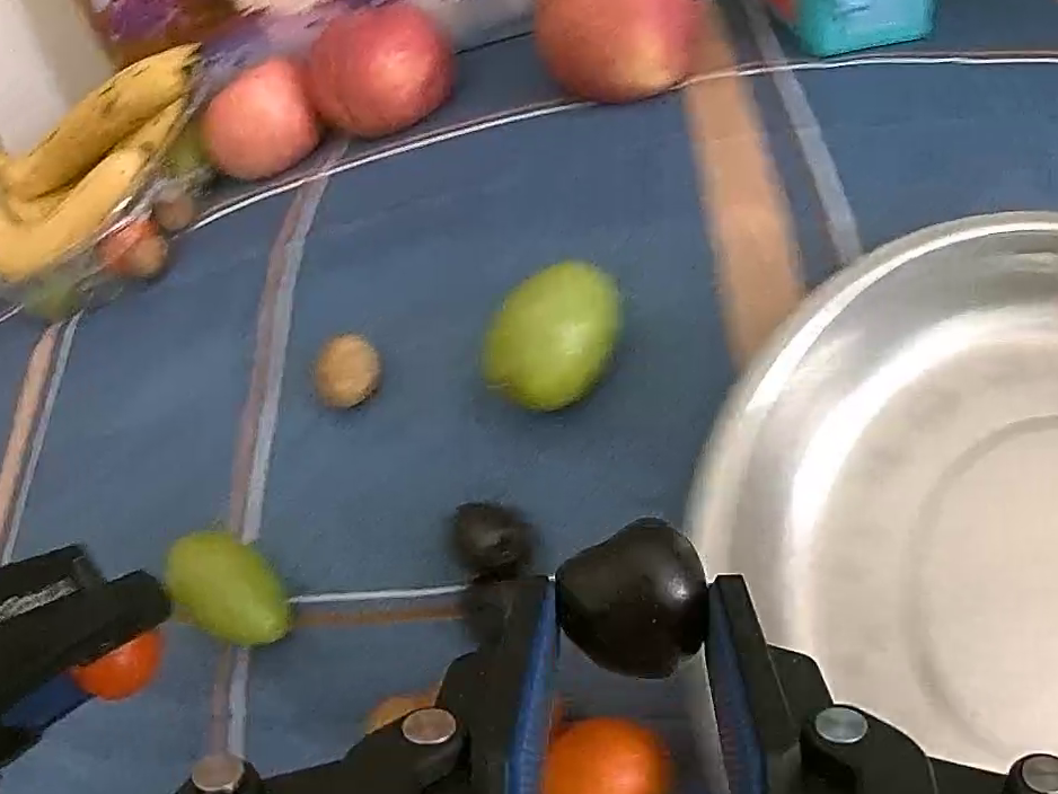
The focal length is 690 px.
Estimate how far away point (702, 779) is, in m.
0.168
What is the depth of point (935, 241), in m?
0.191
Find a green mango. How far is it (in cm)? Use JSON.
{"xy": [217, 578], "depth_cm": 19.4}
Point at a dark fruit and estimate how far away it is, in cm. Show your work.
Pixel: (636, 592)
Opposite edges: (574, 643), (702, 569)
Span in the image = sqrt((702 - 574)^2 + (643 - 569)^2) = 148 px
Physical span: about 2.6 cm
Distance from the camera = focal length * physical span / span in the image = 690 * 2.6 / 148 = 12.1 cm
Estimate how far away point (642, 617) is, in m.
0.111
